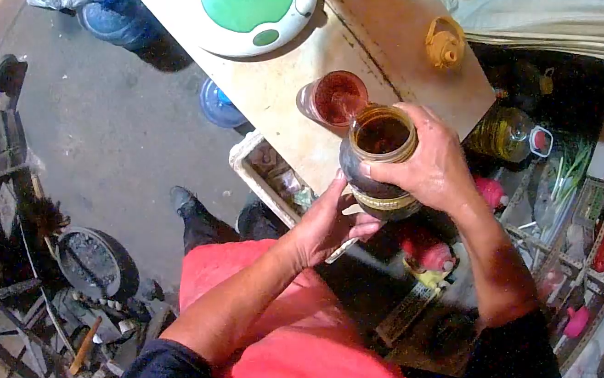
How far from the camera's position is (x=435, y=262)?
1.068m

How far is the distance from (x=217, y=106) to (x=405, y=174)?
0.667 meters

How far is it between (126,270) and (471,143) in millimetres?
1784

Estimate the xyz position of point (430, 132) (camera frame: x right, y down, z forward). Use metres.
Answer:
(0.140, -0.060, 0.281)

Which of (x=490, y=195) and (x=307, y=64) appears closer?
(x=307, y=64)

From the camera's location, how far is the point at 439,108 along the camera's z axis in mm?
575

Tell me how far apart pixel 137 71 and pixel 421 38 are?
1.053m

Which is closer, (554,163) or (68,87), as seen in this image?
(68,87)

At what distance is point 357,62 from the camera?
19.97 inches

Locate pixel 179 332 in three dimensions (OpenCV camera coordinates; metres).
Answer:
(-0.145, 0.173, 0.284)

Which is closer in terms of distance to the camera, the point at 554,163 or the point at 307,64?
the point at 307,64

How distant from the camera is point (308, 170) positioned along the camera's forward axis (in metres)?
0.548

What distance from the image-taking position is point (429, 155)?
0.281 meters

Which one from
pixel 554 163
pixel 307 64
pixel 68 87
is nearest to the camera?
pixel 307 64

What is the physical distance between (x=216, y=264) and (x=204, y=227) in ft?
1.375

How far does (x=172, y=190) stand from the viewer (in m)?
1.100

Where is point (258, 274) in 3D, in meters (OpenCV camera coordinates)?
(-0.057, 0.112, 0.353)

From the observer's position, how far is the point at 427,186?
11.01 inches

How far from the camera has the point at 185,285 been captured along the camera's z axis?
0.632m

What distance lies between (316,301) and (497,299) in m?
0.349

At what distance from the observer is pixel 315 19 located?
47.0 centimetres

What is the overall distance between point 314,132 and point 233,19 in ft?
0.841

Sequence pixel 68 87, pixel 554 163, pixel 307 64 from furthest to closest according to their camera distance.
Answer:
pixel 554 163 > pixel 68 87 > pixel 307 64
